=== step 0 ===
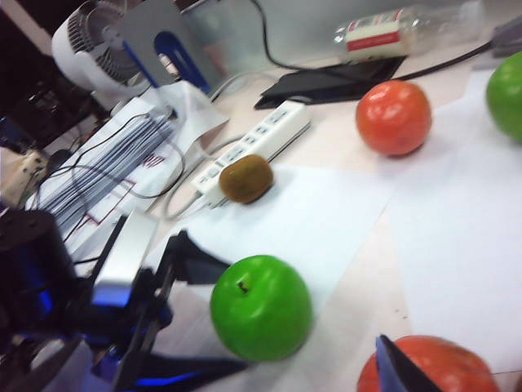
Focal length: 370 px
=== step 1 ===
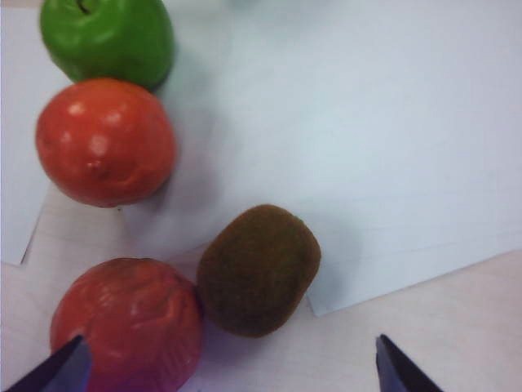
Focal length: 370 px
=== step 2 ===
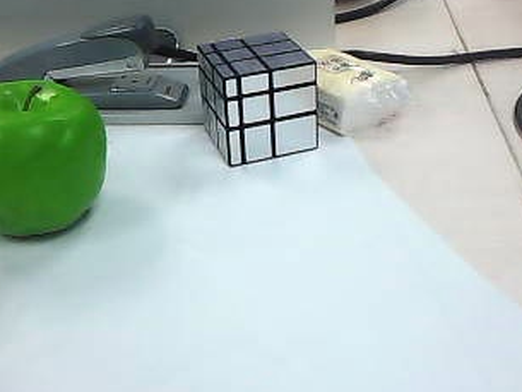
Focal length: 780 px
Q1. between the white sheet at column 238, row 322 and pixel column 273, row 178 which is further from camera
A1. pixel column 273, row 178

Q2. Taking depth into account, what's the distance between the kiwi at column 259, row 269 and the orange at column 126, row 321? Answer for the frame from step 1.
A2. about 65 millimeters

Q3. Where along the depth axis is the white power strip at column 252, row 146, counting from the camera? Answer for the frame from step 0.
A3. about 527 millimeters

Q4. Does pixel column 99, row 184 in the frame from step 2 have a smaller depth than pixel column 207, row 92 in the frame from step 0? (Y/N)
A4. Y

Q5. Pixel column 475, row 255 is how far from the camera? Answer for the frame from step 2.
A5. about 378 millimeters

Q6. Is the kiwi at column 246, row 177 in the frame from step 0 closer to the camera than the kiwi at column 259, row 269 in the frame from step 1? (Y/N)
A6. N

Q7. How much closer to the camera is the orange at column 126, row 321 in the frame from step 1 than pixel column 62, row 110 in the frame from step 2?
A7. 215 millimeters

